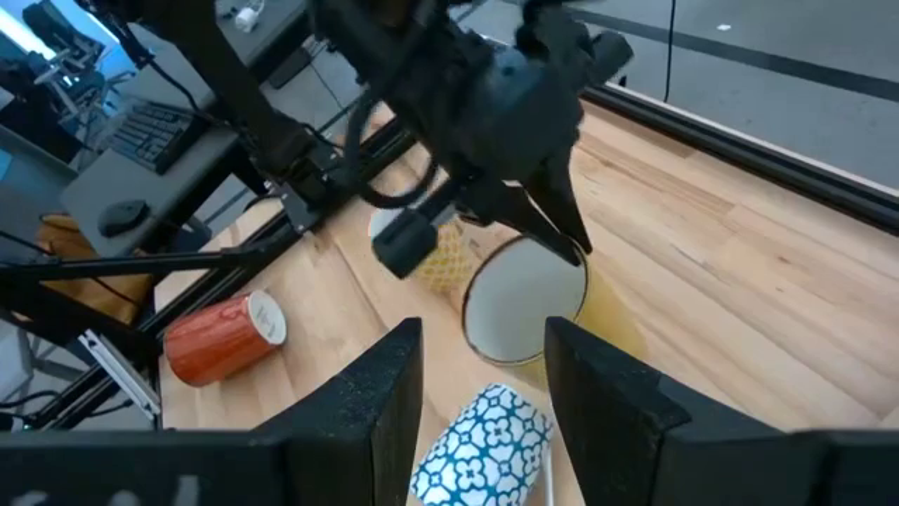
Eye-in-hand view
Need depth of the red-orange mug at (232, 332) from the camera.
Answer:
I'd say 55.5 cm.
is the red-orange mug at (232, 332) thinner than 4 cm across
Write 1 for yes and 0 for no.
Answer:
0
Work out how far the blue-and-white patterned mug at (479, 468) is from the camera's viewpoint.
Answer:
Estimated at 32.1 cm.
